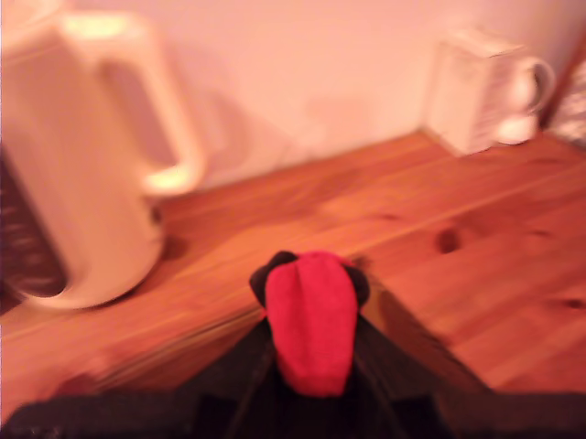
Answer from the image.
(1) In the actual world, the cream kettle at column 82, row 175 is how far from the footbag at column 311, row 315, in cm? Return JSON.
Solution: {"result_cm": 29.1}
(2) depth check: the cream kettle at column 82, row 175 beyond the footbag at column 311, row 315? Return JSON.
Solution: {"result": true}
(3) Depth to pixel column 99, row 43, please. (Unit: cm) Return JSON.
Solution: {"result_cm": 28.7}
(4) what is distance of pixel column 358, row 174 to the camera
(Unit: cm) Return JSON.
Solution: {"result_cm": 57.9}
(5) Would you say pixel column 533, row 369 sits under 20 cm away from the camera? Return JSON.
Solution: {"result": false}
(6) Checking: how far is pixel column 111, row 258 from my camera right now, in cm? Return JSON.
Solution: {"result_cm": 37.9}
